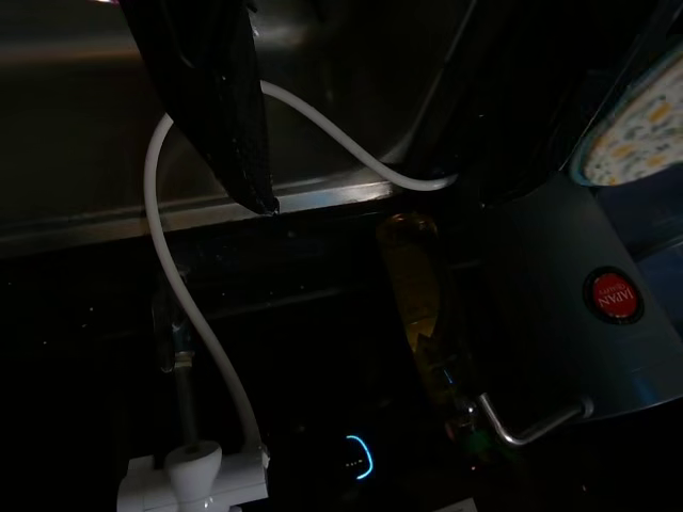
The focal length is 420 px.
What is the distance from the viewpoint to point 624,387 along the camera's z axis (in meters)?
0.311

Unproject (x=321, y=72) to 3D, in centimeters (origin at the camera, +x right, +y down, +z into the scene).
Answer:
(-1.7, -20.6, 45.3)

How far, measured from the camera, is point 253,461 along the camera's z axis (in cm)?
26.1

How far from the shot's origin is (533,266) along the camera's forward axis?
35.4 cm

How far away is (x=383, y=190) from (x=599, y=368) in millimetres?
252

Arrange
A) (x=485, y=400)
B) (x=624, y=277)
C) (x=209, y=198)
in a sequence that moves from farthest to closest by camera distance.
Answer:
(x=209, y=198) > (x=624, y=277) > (x=485, y=400)

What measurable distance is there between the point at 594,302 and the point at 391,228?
0.719 ft

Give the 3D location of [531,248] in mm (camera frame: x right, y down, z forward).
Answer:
(165, -13, 356)

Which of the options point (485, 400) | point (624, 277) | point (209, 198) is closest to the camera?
point (485, 400)

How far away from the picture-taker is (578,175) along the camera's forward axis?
370 millimetres

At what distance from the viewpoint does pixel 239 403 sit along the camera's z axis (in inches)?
12.56

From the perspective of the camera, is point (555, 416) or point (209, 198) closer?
point (555, 416)

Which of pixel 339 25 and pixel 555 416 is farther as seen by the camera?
pixel 339 25

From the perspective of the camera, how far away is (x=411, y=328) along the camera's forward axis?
1.476 ft

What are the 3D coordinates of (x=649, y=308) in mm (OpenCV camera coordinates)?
(250, 37, 332)

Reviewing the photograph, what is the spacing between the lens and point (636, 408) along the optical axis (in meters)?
0.308

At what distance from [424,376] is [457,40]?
1.014ft

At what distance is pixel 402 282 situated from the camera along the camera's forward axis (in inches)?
18.31

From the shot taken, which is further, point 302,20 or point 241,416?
point 302,20

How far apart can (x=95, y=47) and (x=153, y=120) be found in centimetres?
9.0

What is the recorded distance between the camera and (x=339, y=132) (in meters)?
0.407

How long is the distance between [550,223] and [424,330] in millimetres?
172

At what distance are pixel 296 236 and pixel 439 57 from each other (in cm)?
23.3
